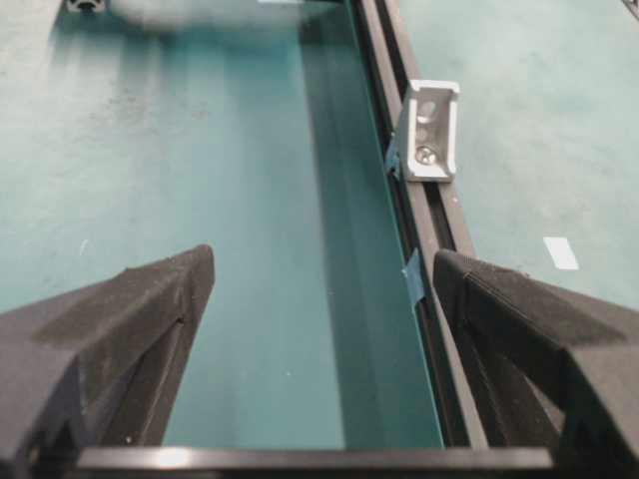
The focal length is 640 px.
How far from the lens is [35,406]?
89mm

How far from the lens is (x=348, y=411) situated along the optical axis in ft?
0.714

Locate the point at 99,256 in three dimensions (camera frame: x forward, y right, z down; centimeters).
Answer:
(24.8, -8.2, 0.8)

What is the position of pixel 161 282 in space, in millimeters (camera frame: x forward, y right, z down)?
(126, -29, 9)

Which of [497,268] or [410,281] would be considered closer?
[497,268]

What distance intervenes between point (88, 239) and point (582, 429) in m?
0.206

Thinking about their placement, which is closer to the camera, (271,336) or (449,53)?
(271,336)

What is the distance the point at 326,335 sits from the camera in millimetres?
237

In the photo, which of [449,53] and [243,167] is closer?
[243,167]

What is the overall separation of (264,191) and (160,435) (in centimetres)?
16.5

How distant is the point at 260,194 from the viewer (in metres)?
0.281

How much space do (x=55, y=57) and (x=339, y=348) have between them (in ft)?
0.709

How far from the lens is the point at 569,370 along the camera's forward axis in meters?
0.096

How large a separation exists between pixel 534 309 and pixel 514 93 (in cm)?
27.3

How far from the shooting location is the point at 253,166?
0.960 feet

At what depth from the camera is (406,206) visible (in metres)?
0.241

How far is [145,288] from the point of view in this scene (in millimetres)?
122
